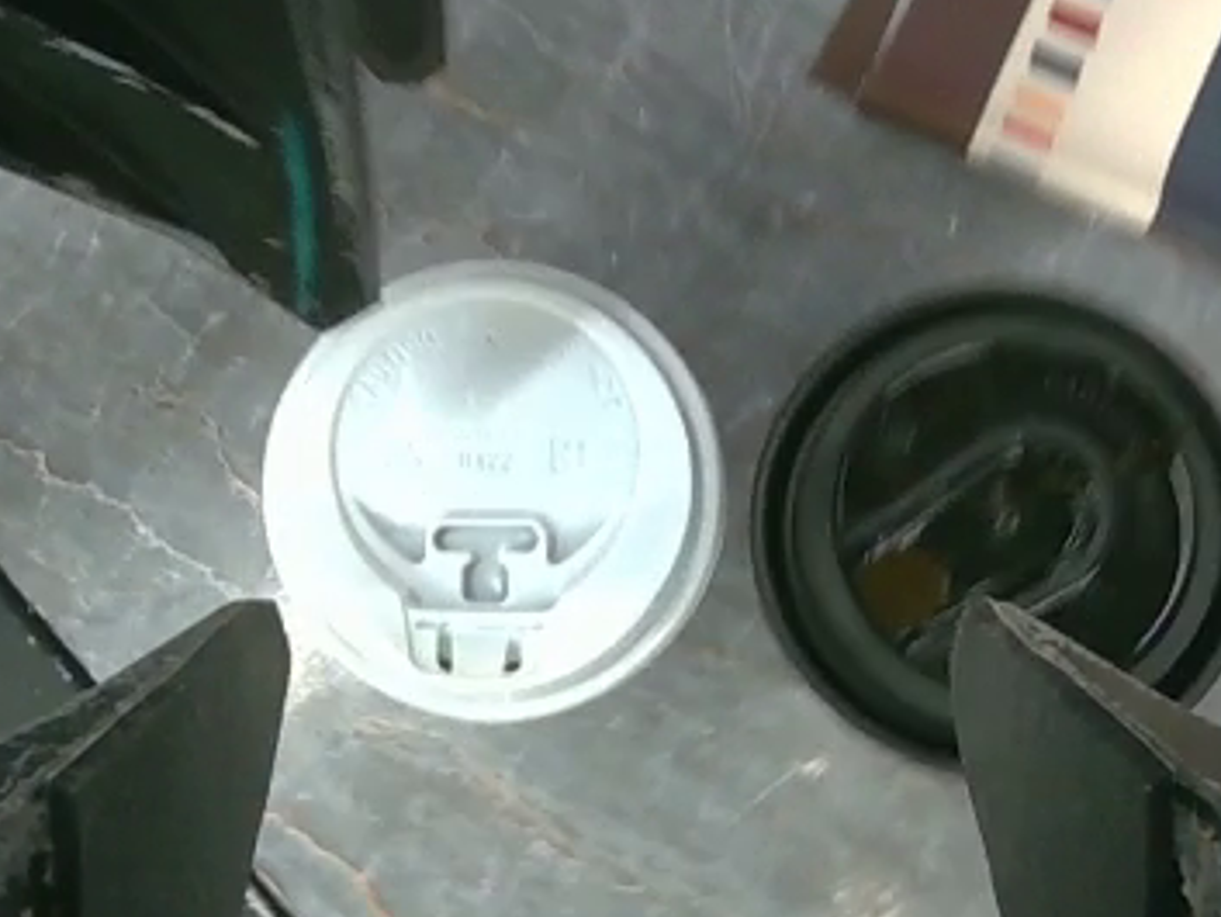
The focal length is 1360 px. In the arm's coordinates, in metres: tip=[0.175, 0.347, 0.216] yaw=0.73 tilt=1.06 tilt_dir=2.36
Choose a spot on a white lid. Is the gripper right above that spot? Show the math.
White lid: pixel (492, 458)
Going straight down, the gripper lands at: (703, 675)
Gap right in the image ≈ -0.035 m
Gap up in the image ≈ 0.039 m
Image right, in the arm's axes = (cos(yaw), sin(yaw)) = (cos(0.73), sin(0.73)) = (0.745, 0.667)
Image up, in the arm's axes = (-sin(yaw), cos(yaw)) = (-0.667, 0.745)
Move = gap right · image right + gap up · image up = -0.035 · (0.745, 0.667) + 0.039 · (-0.667, 0.745) = (-0.052, 0.006) m
Goal = tip + move = (0.175, 0.347) + (-0.052, 0.006) = (0.123, 0.353) m
Distance to move = √((-0.052)² + 0.006²) = 0.052 m
Lined up (within 0.02 m)? 0.052 ≥ 0.02, so no
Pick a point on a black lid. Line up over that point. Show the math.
Black lid: pixel (994, 441)
Going straight down, the gripper lands at: (703, 675)
Gap right in the image ≈ 0.057 m
Gap up in the image ≈ 0.036 m
Image right, in the arm's axes = (cos(yaw), sin(yaw)) = (cos(0.73), sin(0.73)) = (0.745, 0.667)
Image up, in the arm's axes = (-sin(yaw), cos(yaw)) = (-0.667, 0.745)
Move = gap right · image right + gap up · image up = 0.057 · (0.745, 0.667) + 0.036 · (-0.667, 0.745) = (0.018, 0.065) m
Goal = tip + move = (0.175, 0.347) + (0.018, 0.065) = (0.193, 0.412) m
Distance to move = √(0.018² + 0.065²) = 0.067 m
Lined up to begin with (within 0.02 m)? 0.067 ≥ 0.02, so no
